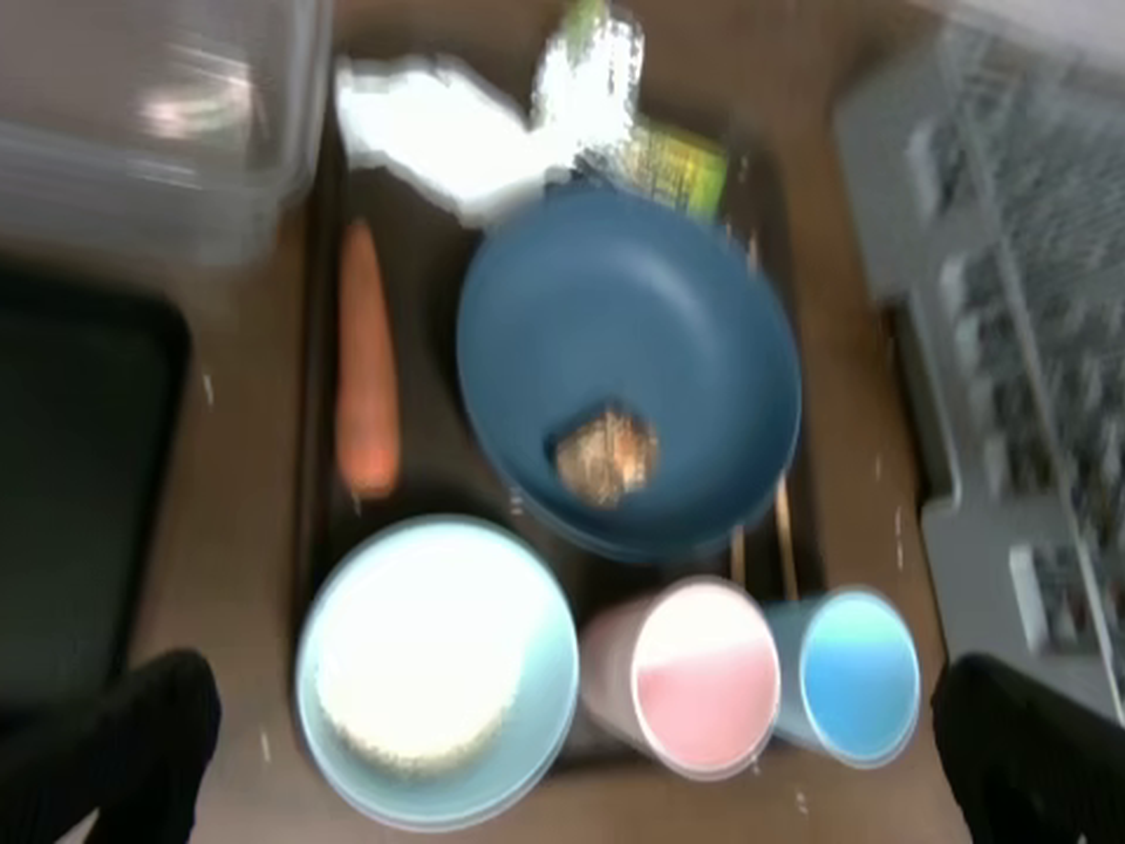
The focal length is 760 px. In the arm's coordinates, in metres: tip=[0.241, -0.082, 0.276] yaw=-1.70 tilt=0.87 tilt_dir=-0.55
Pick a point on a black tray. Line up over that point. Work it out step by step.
Black tray: at (448, 481)
Spot straight below the gripper: (311, 674)
Gap right in the picture ~ 0.060 m
Gap up in the picture ~ 0.092 m
Picture right, in the arm's axes = (cos(yaw), sin(yaw)) = (cos(-1.70), sin(-1.70)) = (-0.129, -0.992)
Picture up, in the arm's axes = (-sin(yaw), cos(yaw)) = (0.992, -0.129)
Move = gap right * picture right + gap up * picture up = 0.060 * (-0.129, -0.992) + 0.092 * (0.992, -0.129) = (0.084, -0.071) m
New position = tip + move = (0.241, -0.082) + (0.084, -0.071) = (0.325, -0.153) m
Distance to move = sqrt(0.084**2 + (-0.071)**2) = 0.110 m
Lined up to begin with (within 0.02 m)? 0.110 >= 0.02, so no
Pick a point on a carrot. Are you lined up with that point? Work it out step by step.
Carrot: at (366, 359)
Spot straight below the gripper: (311, 674)
Gap right in the picture ~ 0.010 m
Gap up in the picture ~ 0.141 m
Picture right, in the arm's axes = (cos(yaw), sin(yaw)) = (cos(-1.70), sin(-1.70)) = (-0.129, -0.992)
Picture up, in the arm's axes = (-sin(yaw), cos(yaw)) = (0.992, -0.129)
Move = gap right * picture right + gap up * picture up = 0.010 * (-0.129, -0.992) + 0.141 * (0.992, -0.129) = (0.139, -0.028) m
New position = tip + move = (0.241, -0.082) + (0.139, -0.028) = (0.380, -0.110) m
Distance to move = sqrt(0.139**2 + (-0.028)**2) = 0.142 m
Lined up (within 0.02 m)? 0.142 >= 0.02, so no
